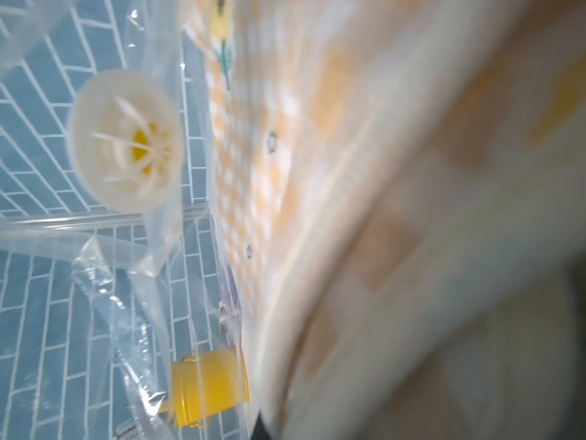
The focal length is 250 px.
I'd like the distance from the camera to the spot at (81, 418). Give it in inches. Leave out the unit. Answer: 17.9
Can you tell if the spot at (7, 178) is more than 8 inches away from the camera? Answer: yes
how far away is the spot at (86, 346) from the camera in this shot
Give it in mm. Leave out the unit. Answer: 508
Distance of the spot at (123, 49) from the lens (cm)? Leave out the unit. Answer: 35.5
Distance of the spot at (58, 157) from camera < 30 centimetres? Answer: no
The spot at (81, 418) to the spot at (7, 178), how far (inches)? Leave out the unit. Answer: 18.0
